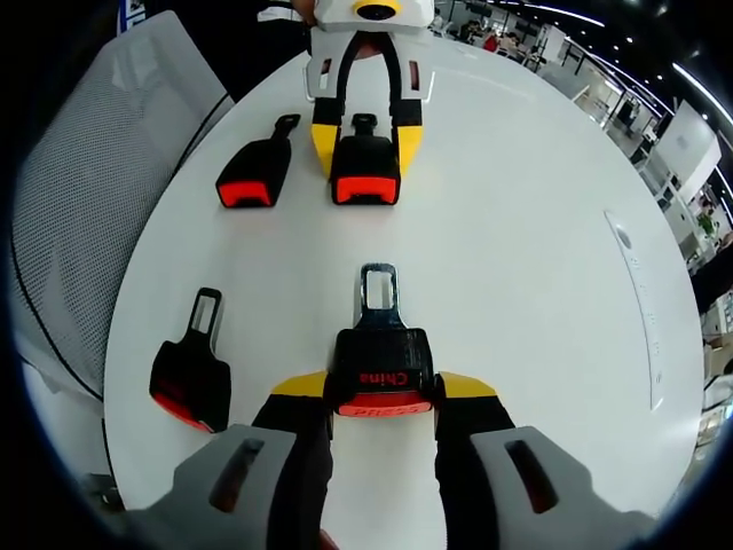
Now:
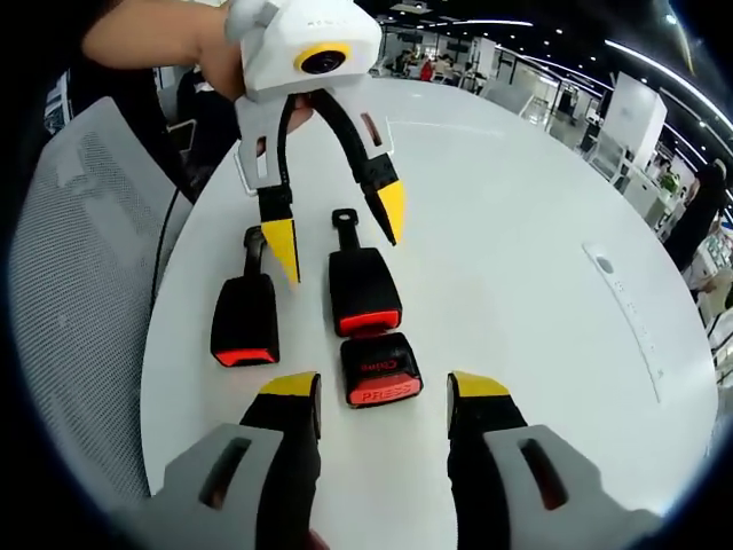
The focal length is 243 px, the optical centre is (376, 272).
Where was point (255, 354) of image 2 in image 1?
[254, 193]
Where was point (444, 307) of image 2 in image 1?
[447, 198]
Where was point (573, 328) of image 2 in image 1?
[581, 273]
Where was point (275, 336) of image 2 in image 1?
[278, 182]
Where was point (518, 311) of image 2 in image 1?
[524, 229]
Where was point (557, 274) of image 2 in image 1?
[573, 221]
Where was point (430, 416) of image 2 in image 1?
[405, 287]
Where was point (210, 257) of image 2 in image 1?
[241, 136]
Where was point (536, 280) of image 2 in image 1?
[550, 214]
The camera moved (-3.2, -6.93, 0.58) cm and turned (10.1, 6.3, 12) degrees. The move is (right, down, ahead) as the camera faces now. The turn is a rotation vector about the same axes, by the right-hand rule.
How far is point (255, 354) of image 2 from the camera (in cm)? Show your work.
Match in image 1: (254, 193)
Lens distortion: too large to triangulate
Depth by eye ≈ 14.9 cm
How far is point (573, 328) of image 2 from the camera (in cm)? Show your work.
Match in image 1: (581, 273)
Lens distortion: too large to triangulate
Depth by eye ≈ 20.0 cm
